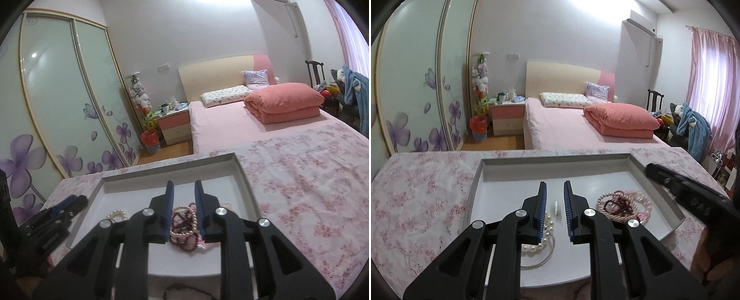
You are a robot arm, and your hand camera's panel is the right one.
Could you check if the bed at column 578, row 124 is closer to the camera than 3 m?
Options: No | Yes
Yes
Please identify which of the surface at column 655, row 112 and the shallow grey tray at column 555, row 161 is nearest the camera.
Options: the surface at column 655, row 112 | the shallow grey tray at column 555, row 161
the shallow grey tray at column 555, row 161
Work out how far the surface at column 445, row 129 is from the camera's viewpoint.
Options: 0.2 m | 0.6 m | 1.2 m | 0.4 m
1.2 m
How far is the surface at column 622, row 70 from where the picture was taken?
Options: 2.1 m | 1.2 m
2.1 m
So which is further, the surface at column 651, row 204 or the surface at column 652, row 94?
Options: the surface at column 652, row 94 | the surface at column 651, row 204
the surface at column 652, row 94
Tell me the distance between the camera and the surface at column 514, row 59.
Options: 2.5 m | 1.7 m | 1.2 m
1.7 m
